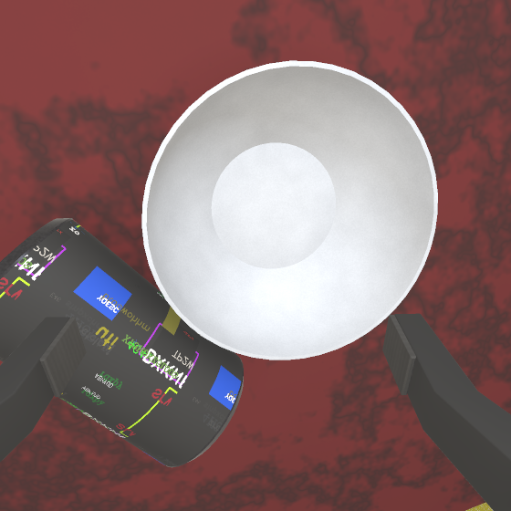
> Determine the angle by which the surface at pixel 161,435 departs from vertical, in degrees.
83
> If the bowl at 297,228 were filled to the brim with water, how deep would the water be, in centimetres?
5.1
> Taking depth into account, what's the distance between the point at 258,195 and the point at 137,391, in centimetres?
11.6
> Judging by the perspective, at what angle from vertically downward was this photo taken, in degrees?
19
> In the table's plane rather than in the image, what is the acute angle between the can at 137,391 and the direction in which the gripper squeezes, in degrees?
47
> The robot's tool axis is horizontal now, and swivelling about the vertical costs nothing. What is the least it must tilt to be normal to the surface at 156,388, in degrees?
70
